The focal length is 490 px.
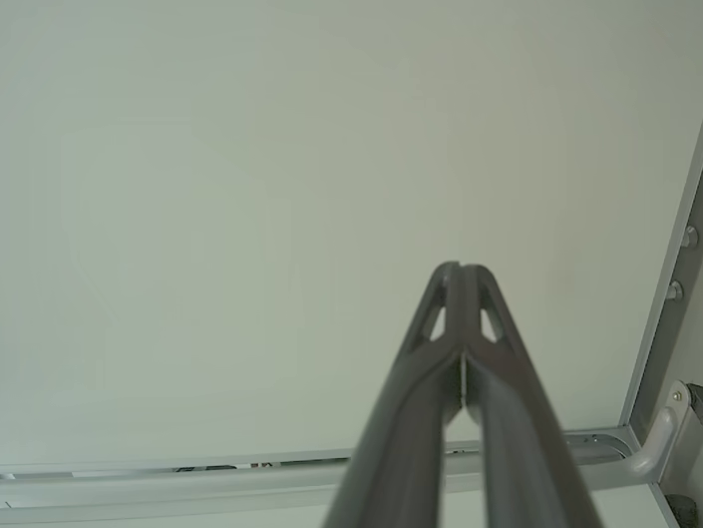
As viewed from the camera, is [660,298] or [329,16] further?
[660,298]

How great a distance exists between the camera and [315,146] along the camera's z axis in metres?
0.639

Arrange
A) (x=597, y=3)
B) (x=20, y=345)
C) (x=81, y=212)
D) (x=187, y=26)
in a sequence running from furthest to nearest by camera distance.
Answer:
(x=20, y=345), (x=81, y=212), (x=187, y=26), (x=597, y=3)

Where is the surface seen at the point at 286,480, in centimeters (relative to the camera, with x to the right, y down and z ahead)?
(-10.6, 36.8, 88.2)

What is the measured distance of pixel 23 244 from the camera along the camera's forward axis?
741 millimetres

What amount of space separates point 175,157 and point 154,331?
291mm

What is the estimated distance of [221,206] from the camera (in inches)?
27.22

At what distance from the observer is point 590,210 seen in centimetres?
64.9

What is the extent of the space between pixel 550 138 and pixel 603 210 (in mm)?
141

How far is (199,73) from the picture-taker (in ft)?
1.984

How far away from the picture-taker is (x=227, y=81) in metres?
0.607

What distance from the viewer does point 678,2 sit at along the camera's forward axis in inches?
19.67

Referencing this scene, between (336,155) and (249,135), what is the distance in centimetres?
10.9

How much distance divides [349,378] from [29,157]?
541 mm

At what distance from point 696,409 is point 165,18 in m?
0.874

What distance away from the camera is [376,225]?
27.26 inches

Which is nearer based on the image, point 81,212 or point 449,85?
point 449,85

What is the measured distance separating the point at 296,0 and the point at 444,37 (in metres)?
0.172

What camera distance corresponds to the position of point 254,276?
747 mm

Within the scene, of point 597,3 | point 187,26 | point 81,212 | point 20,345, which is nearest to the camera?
point 597,3

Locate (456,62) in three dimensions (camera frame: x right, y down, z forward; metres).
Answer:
(0.125, -0.245, 0.568)

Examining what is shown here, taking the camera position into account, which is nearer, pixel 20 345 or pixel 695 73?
pixel 695 73

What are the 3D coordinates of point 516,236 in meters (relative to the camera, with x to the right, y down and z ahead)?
(0.239, -0.039, 0.683)
